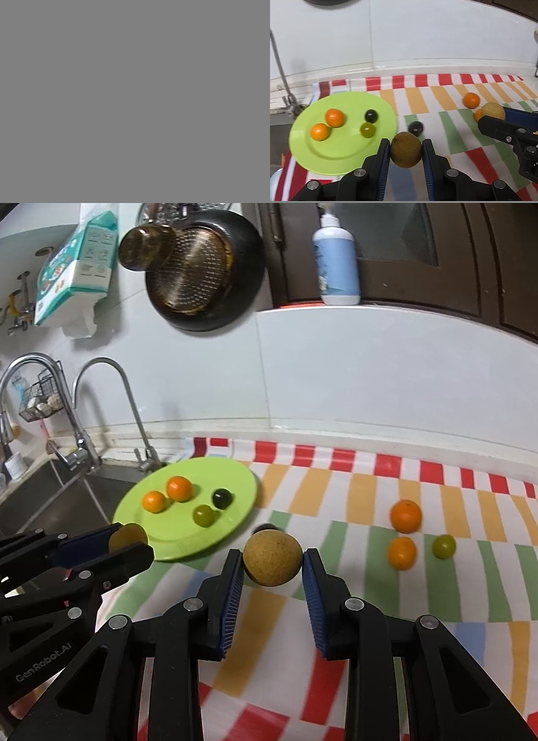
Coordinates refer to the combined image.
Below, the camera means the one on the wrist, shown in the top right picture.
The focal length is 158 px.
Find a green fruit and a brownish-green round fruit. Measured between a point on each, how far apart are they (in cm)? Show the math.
Green fruit: at (367, 129), depth ≈ 26.8 cm
Brownish-green round fruit: at (406, 156), depth ≈ 10.9 cm
Offset in the image plane ≈ 6.8 cm
Depth offset = 26.8 - 10.9 = 15.9 cm
Total distance = √(offset in the image plane² + depth offset²) = √(6.8² + 15.9²) = 17.3 cm
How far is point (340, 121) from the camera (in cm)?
28.5
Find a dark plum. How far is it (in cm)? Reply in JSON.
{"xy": [416, 128], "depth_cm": 28.1}
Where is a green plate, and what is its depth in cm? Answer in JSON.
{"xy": [335, 156], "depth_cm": 24.1}
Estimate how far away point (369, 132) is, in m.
0.27
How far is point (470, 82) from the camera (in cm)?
46.6
